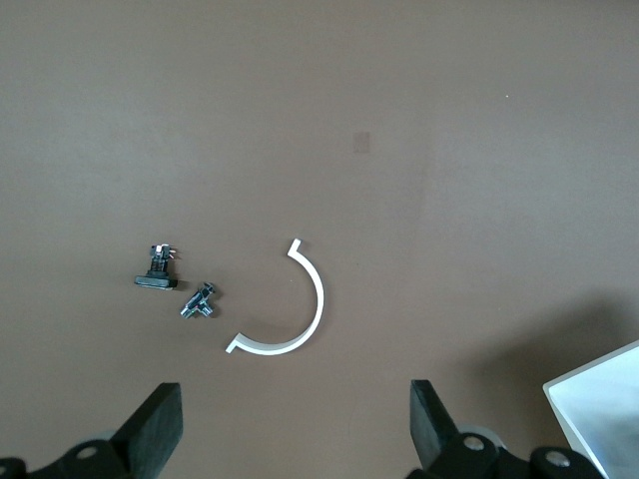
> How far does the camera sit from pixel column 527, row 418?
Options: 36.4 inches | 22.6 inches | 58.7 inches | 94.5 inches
22.6 inches
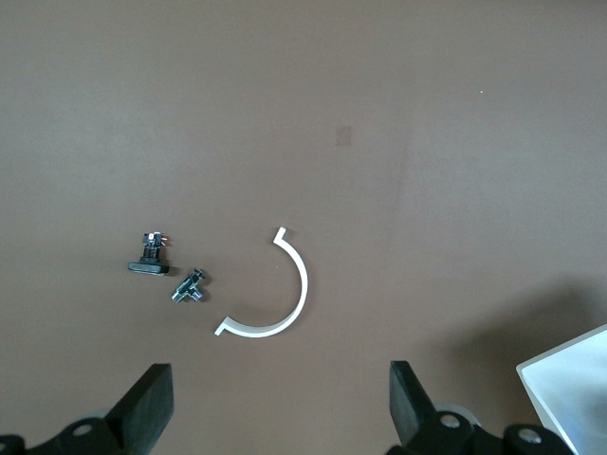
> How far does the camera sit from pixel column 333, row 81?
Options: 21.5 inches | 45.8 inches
21.5 inches
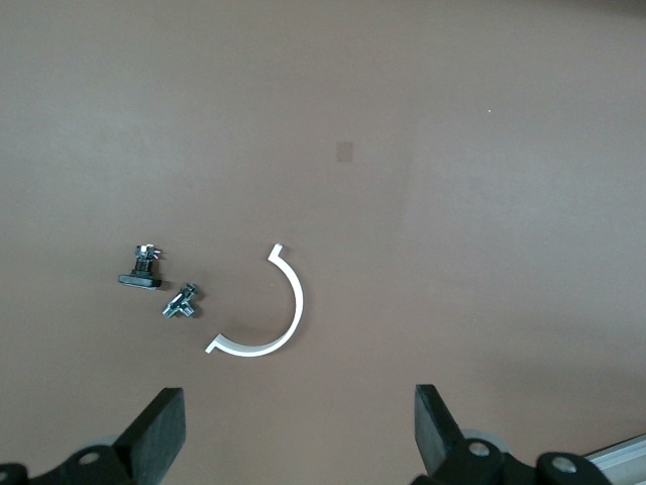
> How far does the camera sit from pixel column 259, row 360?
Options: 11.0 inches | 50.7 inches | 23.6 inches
23.6 inches
